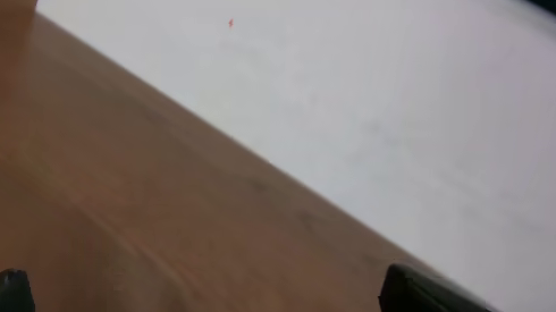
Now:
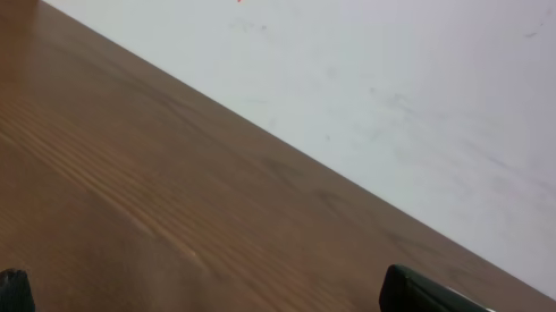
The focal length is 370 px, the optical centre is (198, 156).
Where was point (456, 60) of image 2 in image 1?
[435, 94]
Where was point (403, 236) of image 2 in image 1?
[380, 260]
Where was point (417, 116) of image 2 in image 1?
[397, 144]
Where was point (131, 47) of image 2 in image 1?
[124, 62]
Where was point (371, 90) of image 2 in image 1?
[354, 117]
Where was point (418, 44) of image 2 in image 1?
[399, 77]
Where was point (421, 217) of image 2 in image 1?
[399, 241]
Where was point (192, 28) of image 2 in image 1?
[185, 49]
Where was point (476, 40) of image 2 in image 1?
[453, 76]
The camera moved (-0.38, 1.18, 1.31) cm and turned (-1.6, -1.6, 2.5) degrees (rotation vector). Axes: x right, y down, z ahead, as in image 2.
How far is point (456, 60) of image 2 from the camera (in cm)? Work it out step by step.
In image 1: (435, 94)
Lens distortion: small
Corrected for the turn = (435, 94) rotated by (1.6, 1.6, -2.5) degrees = (448, 71)
Disparity in y = 71 - 60 = 11 px
Pixels from centre = 71 - 156 = -85 px
Depth = (focal length × move down - pixels from centre × move ahead) / disparity = (370 × 1.18 - (-85) × 1.31) / 11 = (436.6 - (-111.35)) / 11 = 547.95 / 11 = 49.8 cm
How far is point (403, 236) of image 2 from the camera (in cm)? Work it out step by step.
In image 1: (380, 260)
Lens distortion: small
Corrected for the turn = (380, 260) rotated by (1.6, 1.6, -2.5) degrees = (396, 242)
Disparity in x = 396 - 403 = -7 px, too small to triangulate
Depth by eye ≈ 52.8 cm
